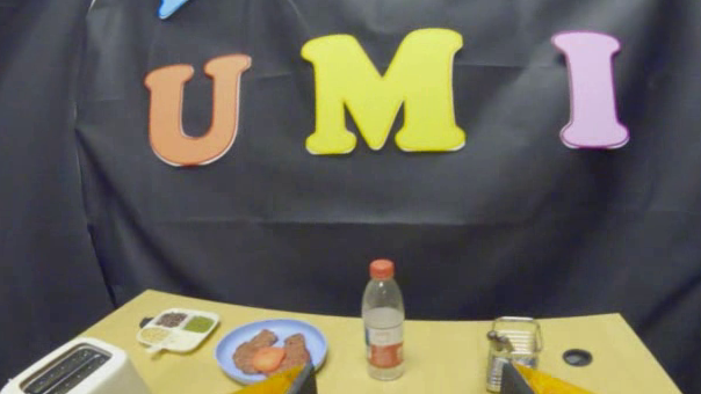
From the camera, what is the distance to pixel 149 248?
0.979 metres

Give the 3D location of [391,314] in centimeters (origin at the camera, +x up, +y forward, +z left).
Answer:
(-19.4, 51.3, -5.5)

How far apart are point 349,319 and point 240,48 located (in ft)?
2.605

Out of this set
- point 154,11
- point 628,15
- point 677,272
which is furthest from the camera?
point 154,11

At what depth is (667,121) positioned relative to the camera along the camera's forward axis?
61.8 centimetres

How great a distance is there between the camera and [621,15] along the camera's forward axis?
0.599 metres

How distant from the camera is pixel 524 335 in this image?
49.2 cm

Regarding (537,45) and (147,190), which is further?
(147,190)

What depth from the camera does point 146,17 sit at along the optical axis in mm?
878

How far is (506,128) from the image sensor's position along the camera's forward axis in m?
0.746

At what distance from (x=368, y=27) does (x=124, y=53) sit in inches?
29.36

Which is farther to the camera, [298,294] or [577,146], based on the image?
[298,294]

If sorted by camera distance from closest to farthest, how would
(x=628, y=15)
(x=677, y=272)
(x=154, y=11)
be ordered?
(x=628, y=15) → (x=677, y=272) → (x=154, y=11)

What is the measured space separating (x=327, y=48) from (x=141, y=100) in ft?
1.860

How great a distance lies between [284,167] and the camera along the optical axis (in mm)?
882

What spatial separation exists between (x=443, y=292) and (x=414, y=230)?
19.1 centimetres

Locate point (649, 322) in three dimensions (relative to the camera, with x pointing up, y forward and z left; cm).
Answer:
(-38.7, 69.8, -77.5)

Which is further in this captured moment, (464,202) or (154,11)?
(154,11)

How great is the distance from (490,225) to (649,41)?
66.4 centimetres

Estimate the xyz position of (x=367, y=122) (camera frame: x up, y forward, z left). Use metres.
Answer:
(0.192, 0.825, -0.034)

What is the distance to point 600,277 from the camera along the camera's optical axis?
73.9 cm

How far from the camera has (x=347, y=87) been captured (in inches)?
32.33

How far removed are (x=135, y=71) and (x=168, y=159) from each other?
34.0 cm
